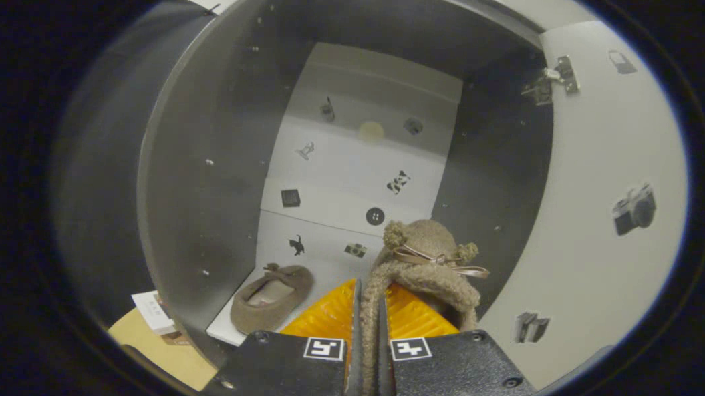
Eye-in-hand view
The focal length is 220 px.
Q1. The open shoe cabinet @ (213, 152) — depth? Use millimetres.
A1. I'd estimate 208 mm.

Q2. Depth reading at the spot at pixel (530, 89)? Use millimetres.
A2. Maybe 173 mm.

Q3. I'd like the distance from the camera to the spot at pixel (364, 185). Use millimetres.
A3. It's about 428 mm away.

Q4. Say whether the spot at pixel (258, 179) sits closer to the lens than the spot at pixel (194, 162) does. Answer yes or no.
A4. No.

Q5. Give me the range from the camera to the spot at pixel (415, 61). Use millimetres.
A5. 387 mm, roughly.

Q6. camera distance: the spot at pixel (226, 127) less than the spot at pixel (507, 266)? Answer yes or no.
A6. No.

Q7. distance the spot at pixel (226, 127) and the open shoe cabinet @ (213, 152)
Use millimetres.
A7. approx 40 mm

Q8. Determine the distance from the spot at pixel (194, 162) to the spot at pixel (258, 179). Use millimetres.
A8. Around 198 mm, point to point.

